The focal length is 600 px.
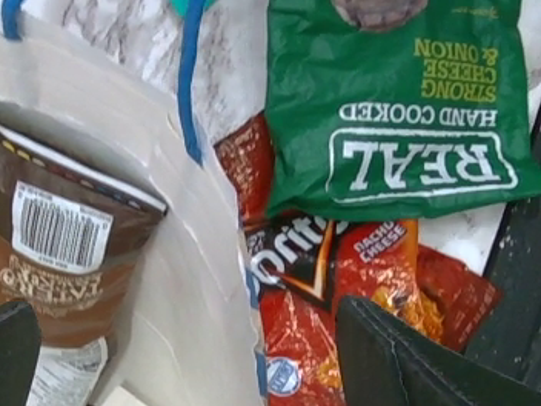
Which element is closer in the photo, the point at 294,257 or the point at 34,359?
the point at 34,359

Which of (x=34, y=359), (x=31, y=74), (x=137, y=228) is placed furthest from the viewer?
(x=137, y=228)

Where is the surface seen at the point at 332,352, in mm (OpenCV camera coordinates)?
(38, 93, 372)

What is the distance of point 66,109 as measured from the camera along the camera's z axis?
0.211 metres

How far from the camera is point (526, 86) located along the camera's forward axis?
44.3 centimetres

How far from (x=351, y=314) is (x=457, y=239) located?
1.037 ft

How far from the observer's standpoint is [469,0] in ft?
1.458

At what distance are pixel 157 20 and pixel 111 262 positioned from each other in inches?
9.87

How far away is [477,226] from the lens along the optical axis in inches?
17.17

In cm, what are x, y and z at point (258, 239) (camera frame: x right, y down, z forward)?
(-0.8, 2.4, 40.1)

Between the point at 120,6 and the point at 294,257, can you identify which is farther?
the point at 120,6

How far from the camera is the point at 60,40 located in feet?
0.599

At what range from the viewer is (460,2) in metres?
0.441

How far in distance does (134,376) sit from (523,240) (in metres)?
0.285

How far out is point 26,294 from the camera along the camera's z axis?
25.7cm

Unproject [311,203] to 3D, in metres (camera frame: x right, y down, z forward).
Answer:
(0.026, 0.001, 0.395)

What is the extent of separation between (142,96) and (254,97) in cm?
25.4

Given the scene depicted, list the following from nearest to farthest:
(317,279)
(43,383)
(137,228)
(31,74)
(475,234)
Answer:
(31,74) → (137,228) → (43,383) → (317,279) → (475,234)

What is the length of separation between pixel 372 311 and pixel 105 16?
1.227ft

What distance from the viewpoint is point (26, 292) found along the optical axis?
0.256 meters

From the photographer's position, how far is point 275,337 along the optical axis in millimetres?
375

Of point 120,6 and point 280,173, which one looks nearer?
point 280,173
